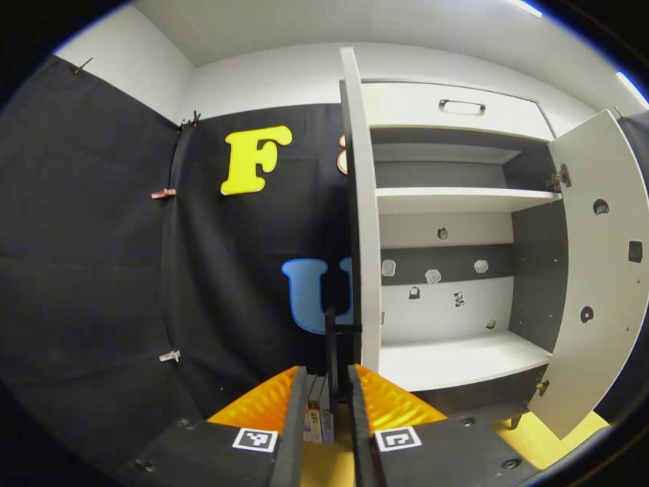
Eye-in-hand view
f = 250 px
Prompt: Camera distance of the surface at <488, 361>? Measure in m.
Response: 0.463

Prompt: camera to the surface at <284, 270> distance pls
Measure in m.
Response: 0.882

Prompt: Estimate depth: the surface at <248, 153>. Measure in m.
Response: 0.920

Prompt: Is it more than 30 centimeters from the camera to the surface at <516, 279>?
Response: yep

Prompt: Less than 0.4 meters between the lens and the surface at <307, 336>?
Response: nope

